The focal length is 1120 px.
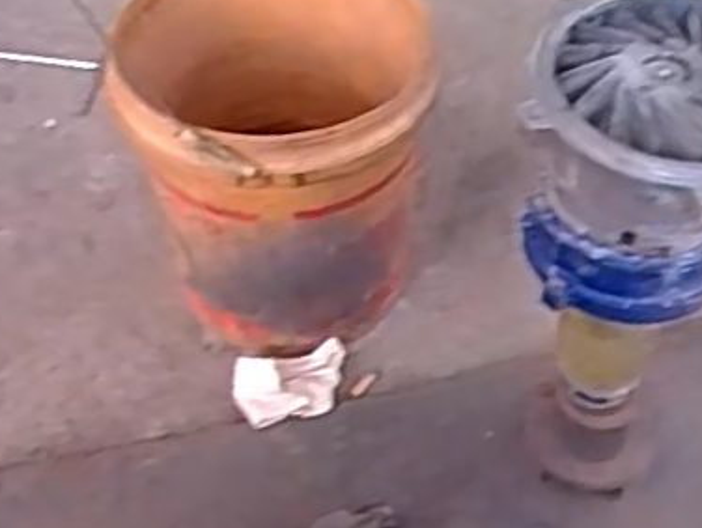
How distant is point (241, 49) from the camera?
48.23 inches

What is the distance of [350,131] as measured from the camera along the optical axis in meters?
0.989

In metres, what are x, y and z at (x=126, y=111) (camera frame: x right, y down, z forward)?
(-0.198, -0.135, 0.996)

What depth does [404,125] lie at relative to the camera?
1.020m

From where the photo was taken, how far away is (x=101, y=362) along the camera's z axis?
49.02 inches

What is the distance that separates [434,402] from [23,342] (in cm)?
46.5

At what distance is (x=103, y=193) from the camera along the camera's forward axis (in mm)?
1436

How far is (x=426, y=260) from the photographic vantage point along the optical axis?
1.315 m

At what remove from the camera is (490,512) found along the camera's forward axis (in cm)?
109.2

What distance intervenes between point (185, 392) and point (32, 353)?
0.191 meters

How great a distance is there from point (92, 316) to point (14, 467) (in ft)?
0.661

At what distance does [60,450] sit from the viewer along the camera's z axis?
1.164 meters

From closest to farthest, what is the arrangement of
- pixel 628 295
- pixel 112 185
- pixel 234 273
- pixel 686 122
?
pixel 686 122, pixel 628 295, pixel 234 273, pixel 112 185

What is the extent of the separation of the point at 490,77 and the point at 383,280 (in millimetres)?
456

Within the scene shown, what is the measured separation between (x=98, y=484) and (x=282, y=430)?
0.626 ft

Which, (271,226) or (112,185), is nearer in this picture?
(271,226)

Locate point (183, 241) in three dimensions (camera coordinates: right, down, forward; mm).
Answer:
(-169, -23, 1145)

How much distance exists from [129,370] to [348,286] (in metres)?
0.265

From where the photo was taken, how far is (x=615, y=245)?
0.792 m

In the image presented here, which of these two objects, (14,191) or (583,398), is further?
(14,191)

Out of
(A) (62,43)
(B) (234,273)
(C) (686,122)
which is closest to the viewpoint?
(C) (686,122)

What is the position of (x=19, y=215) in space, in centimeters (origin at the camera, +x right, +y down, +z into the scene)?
(-41.5, -6.1, 142.7)

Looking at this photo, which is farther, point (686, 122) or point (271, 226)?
point (271, 226)
